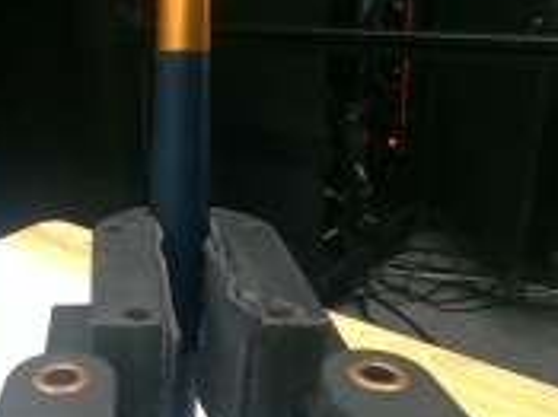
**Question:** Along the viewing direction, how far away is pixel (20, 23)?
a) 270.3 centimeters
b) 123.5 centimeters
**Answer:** b)

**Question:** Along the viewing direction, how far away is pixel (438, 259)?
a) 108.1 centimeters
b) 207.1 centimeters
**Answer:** b)

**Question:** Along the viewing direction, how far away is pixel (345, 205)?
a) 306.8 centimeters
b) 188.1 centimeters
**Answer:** b)

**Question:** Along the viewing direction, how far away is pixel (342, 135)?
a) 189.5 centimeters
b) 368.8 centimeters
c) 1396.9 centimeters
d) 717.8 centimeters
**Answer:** a)

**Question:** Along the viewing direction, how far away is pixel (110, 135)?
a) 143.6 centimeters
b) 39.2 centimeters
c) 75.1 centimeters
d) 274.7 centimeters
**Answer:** a)

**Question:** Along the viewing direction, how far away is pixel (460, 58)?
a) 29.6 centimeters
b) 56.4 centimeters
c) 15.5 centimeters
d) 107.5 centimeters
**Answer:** d)

